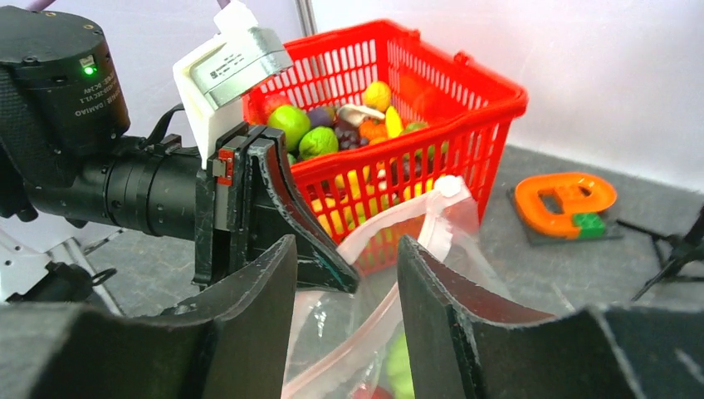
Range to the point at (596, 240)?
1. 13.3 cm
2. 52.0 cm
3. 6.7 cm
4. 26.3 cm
2. 52.0 cm
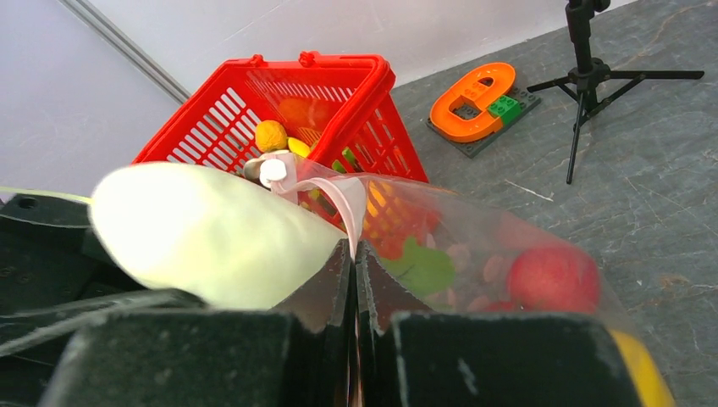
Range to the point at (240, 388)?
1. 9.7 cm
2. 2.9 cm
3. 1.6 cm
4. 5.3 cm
2. 2.9 cm
